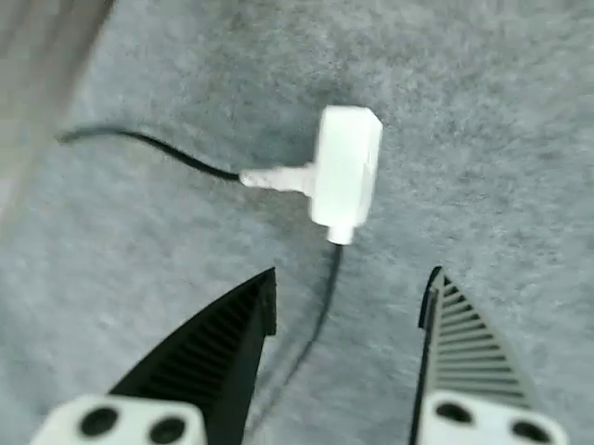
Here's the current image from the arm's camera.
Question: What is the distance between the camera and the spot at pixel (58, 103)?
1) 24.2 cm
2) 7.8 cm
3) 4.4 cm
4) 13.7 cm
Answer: 1)

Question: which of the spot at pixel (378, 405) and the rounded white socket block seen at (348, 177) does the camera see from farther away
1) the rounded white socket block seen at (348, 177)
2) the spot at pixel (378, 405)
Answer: 2)

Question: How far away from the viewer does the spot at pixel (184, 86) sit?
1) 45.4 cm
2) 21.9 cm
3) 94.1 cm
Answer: 2)

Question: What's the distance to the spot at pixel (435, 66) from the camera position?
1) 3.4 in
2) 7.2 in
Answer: 2)

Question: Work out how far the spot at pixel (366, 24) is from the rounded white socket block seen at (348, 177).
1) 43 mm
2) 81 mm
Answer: 2)

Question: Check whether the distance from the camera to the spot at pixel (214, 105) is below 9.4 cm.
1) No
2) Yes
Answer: 1)

